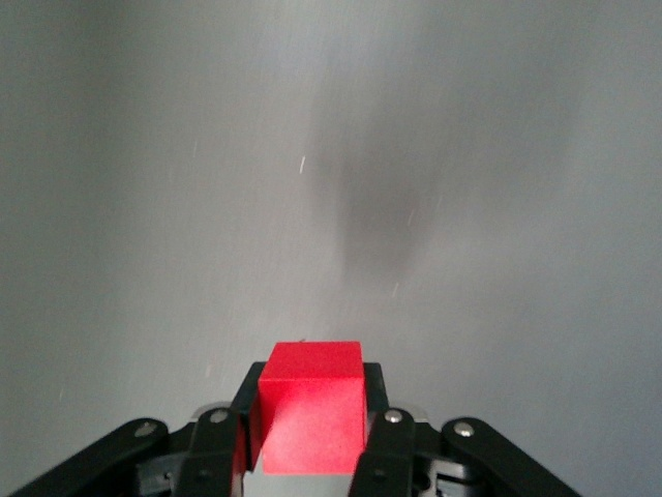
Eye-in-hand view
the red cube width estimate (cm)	3.4
